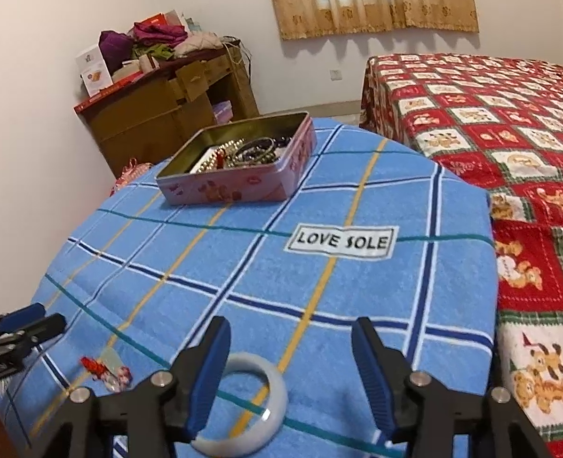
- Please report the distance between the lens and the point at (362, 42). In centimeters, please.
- 178.7 centimeters or so.
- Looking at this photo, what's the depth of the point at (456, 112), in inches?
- About 17.0 inches from the camera.
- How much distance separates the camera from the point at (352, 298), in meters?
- Estimated at 0.199 meters.
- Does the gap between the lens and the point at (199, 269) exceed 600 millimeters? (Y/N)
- N
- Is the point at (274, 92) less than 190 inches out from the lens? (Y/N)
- Y
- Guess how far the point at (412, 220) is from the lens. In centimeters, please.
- I'd say 22.7 centimeters.
